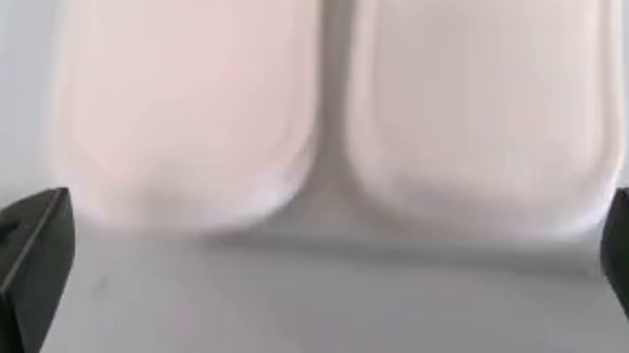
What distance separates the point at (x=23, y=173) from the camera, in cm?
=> That's 22.5 centimetres.
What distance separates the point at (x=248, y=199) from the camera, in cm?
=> That's 22.0 centimetres.
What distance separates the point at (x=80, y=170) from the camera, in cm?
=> That's 22.6 centimetres.
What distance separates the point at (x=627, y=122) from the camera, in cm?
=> That's 23.3 centimetres.
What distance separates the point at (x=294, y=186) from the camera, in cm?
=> That's 22.6 centimetres.
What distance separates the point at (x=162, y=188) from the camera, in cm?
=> That's 22.2 centimetres.
